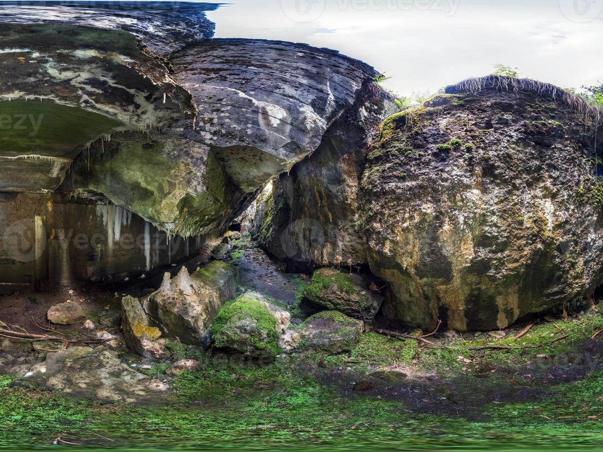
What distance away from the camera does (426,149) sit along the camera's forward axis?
7982 millimetres

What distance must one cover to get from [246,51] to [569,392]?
21.1ft

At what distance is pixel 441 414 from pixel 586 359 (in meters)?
2.71

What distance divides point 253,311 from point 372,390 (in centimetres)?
203

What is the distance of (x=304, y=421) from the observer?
5.08 m

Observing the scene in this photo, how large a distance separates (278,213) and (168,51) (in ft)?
13.2

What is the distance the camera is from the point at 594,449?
3.39 metres

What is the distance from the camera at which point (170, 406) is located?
18.2ft

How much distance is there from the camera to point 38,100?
5988mm

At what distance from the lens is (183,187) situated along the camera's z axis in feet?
24.2

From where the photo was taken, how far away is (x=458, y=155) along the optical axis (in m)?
7.72

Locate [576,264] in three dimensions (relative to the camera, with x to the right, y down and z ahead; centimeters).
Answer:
(404, 57, 787)

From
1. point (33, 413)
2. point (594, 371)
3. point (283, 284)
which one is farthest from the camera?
point (283, 284)

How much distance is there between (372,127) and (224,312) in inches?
163

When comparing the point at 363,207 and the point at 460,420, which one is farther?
the point at 363,207

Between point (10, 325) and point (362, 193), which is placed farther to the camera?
point (362, 193)

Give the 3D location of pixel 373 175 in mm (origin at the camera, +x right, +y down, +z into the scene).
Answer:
(1140, -804, 8283)

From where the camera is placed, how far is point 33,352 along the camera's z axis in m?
6.71

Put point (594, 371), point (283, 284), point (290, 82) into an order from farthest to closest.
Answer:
point (283, 284) > point (290, 82) > point (594, 371)

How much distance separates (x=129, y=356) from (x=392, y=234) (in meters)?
4.16

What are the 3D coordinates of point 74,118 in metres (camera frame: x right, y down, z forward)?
(-2.98, -1.41, 6.57)

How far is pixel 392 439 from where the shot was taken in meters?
4.24

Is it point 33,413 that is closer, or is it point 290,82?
point 33,413
